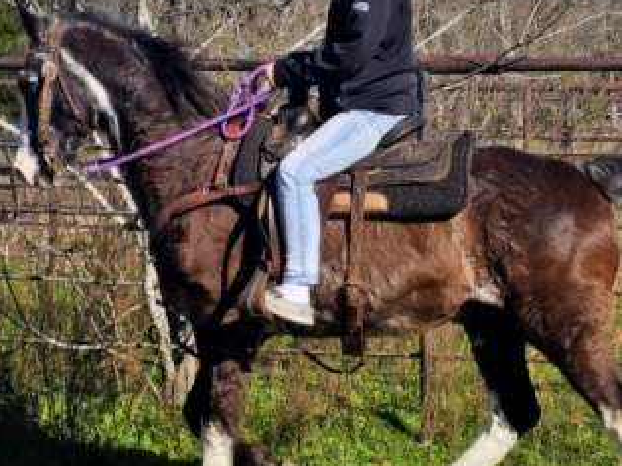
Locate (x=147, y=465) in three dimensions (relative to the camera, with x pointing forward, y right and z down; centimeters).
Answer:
(644, -103, 146)

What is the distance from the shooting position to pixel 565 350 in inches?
192

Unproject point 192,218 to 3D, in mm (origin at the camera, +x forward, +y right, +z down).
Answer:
(5045, -583, -73)

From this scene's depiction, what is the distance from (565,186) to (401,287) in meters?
0.98

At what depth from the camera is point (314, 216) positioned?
4.79 meters

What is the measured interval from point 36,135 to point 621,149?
550cm

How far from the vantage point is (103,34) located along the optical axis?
5.21 m

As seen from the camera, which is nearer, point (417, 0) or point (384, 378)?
point (384, 378)

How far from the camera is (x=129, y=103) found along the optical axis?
520 cm

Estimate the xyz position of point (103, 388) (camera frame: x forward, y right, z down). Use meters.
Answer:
(7.24, -1.46, 1.09)

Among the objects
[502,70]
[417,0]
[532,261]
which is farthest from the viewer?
[417,0]

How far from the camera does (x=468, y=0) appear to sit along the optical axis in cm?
1087

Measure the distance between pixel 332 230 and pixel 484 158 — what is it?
2.89 feet

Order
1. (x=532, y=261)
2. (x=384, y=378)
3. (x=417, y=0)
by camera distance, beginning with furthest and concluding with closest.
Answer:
1. (x=417, y=0)
2. (x=384, y=378)
3. (x=532, y=261)

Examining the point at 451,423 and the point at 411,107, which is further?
the point at 451,423

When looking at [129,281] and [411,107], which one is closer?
[411,107]

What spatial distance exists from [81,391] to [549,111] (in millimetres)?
5674

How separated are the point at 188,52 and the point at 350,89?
3.29ft

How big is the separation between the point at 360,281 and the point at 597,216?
124 centimetres

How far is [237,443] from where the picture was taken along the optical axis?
5420mm

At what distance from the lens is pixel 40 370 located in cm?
735

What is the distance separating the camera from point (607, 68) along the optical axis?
6236 millimetres

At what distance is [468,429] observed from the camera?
6711 millimetres
